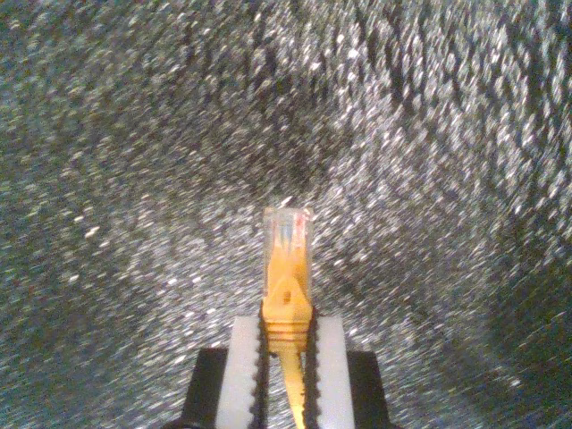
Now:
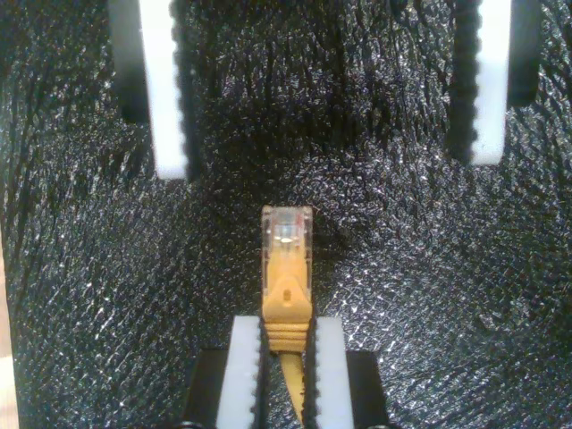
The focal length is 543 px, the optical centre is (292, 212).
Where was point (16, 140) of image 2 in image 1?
out of view
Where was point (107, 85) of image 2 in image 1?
out of view
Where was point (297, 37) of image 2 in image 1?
out of view
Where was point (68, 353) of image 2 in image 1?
out of view
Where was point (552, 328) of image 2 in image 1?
[432, 362]
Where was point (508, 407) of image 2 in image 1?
out of view
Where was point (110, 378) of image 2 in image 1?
out of view
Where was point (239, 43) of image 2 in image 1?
out of view
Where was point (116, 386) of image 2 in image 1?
out of view
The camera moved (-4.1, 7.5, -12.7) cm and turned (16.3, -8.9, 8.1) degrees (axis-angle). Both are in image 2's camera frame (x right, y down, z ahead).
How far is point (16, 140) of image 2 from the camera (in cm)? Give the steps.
Match in image 1: out of view, so can't triangulate
Estimated depth ≈ 41.0 cm
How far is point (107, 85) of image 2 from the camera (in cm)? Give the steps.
Match in image 1: out of view, so can't triangulate
Estimated depth ≈ 40.6 cm
